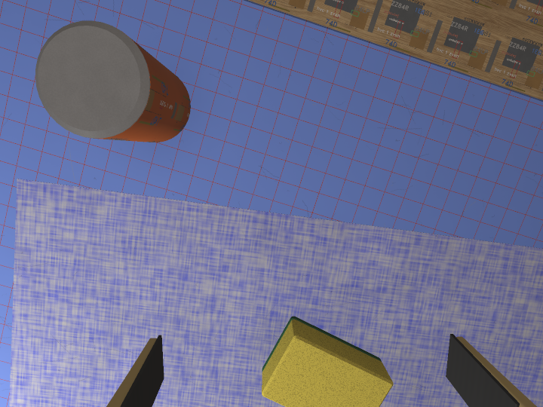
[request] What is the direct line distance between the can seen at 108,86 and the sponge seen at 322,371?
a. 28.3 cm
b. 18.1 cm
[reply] a
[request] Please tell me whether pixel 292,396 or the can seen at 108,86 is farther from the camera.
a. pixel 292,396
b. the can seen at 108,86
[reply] a
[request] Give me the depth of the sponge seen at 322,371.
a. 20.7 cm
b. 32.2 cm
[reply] b
